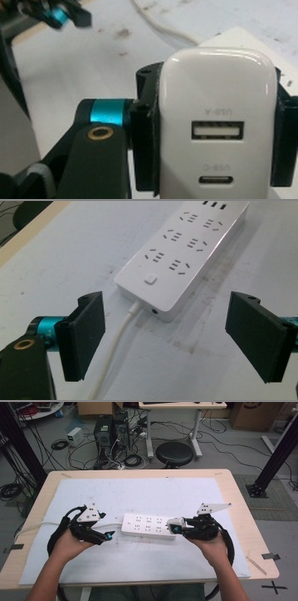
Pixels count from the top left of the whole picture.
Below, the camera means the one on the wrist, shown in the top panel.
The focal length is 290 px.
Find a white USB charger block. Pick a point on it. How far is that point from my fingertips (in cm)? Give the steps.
Where the fingertips would meet: at (204, 117), depth ≈ 11.2 cm
White USB charger block: at (215, 147), depth ≈ 8.8 cm
Ahead = object depth − fingertip depth = 8.8 − 11.2 = -2.4 cm
Right of the fingertips ≈ 0.2 cm
Down from the fingertips ≈ 0.8 cm
Distance = √(ahead² + right² + down²) = √((-2.4)² + 0.2² + 0.8²) = 2.5 cm
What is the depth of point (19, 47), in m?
0.525
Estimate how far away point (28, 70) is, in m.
0.457
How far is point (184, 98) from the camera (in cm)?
8.6
